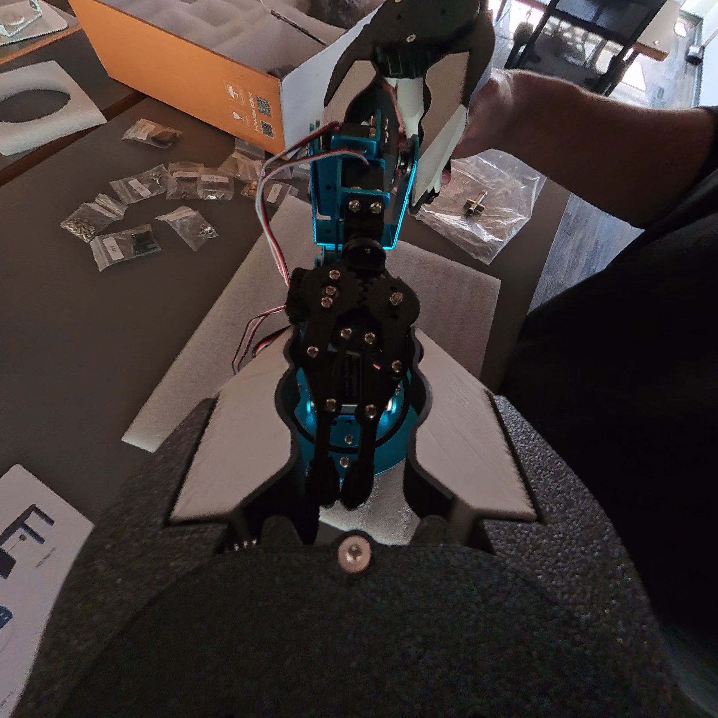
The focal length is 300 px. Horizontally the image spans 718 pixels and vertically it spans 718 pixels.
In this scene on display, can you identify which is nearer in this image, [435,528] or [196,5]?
[435,528]

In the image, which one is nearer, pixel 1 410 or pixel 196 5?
pixel 1 410

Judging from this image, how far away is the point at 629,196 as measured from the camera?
0.300 meters

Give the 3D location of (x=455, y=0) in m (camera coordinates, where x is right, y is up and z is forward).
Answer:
(0.061, 0.225, 0.189)

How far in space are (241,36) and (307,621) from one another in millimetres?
561

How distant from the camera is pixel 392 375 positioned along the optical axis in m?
0.124

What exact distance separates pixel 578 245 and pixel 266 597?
252.7 cm

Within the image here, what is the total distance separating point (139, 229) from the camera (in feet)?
1.083

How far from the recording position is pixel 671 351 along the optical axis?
200 mm

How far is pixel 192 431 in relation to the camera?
0.262 ft

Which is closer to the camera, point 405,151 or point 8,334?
point 405,151

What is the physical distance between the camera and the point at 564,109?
26.7 centimetres

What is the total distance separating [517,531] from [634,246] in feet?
1.148

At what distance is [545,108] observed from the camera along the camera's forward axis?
0.877ft

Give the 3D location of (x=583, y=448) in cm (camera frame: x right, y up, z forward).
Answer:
(16.8, -6.7, 22.5)

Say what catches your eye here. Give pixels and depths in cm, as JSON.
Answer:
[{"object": "grey foam sheet", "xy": [217, 349], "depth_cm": 29.0}, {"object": "open orange box", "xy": [182, 66], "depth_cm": 35.1}, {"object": "brown table", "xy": [77, 349], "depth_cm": 27.6}]

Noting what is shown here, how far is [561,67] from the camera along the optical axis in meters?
1.664

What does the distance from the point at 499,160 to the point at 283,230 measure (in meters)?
0.348
